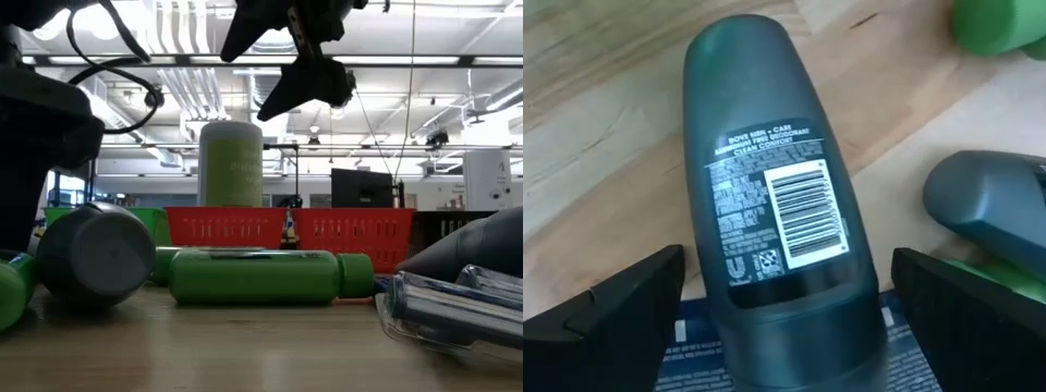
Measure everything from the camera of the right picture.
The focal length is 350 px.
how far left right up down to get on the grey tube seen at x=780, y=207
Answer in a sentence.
The lateral and vertical move bringing the gripper in line with the grey tube seen at x=780, y=207 is 0.5 cm left and 2.7 cm up.
